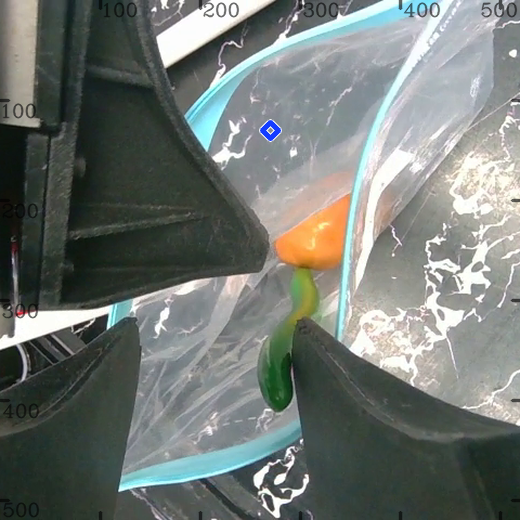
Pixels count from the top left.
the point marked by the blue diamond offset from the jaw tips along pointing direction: 25.4cm
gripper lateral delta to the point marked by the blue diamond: 4.6cm to the right
